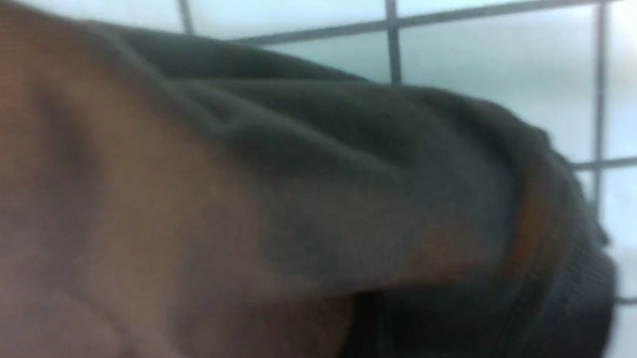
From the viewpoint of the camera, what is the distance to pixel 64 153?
117mm

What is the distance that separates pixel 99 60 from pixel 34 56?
13mm

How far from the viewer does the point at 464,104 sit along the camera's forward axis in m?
0.123

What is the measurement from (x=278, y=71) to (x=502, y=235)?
0.215 feet

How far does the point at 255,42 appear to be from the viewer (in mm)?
138

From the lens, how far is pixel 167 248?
0.120 m

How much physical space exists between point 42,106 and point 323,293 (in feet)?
0.238

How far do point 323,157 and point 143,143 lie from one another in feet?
0.125

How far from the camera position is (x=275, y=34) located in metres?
0.137

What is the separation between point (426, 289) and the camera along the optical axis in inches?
4.60

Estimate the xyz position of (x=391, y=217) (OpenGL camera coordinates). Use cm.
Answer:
(1.6, -0.8, -11.3)

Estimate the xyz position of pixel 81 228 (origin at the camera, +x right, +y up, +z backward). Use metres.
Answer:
(-0.055, -0.012, -0.124)

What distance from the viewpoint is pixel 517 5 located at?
13.2 centimetres

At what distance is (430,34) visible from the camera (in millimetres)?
135

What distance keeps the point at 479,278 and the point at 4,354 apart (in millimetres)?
127

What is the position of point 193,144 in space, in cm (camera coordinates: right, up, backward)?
(-2.6, 0.7, -11.2)

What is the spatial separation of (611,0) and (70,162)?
0.441 ft

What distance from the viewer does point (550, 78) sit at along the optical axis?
136 mm
